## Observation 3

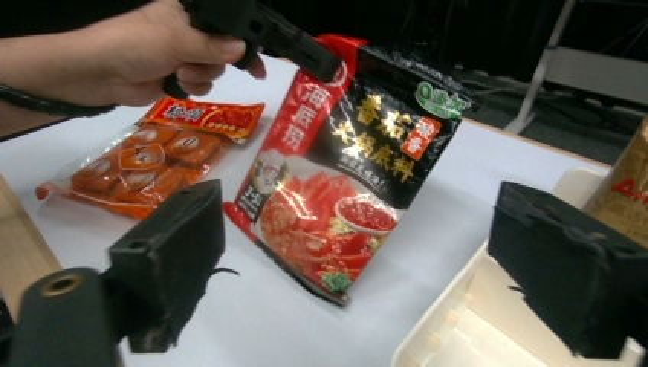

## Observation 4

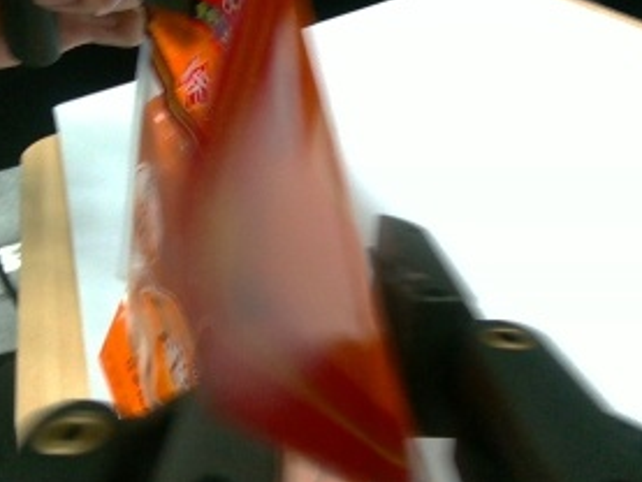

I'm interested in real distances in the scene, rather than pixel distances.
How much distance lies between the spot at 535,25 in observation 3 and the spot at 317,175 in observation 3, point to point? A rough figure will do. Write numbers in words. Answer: eighty-three inches
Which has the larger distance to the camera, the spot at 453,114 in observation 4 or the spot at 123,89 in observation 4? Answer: the spot at 123,89 in observation 4
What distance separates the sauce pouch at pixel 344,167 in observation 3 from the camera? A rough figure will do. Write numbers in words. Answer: eleven inches
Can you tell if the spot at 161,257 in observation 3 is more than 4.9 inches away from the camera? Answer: no
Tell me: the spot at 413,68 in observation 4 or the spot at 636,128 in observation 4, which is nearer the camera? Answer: the spot at 636,128 in observation 4
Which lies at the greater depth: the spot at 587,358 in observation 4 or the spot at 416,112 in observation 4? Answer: the spot at 416,112 in observation 4
